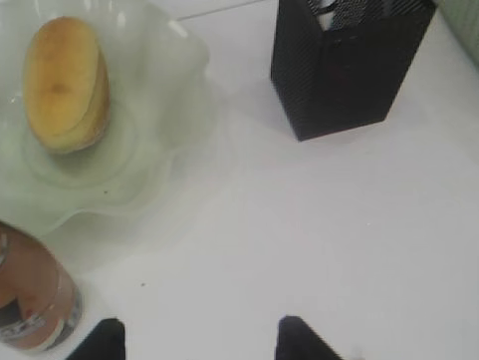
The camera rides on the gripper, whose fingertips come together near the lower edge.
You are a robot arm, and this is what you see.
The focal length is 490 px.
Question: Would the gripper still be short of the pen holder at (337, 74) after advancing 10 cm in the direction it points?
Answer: Yes.

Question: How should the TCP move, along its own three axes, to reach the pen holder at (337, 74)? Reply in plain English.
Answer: Measured from the fingertips in the gripper's frame, the pen holder at (337, 74) lies 9 cm to the right, 5 cm up and 23 cm forward.

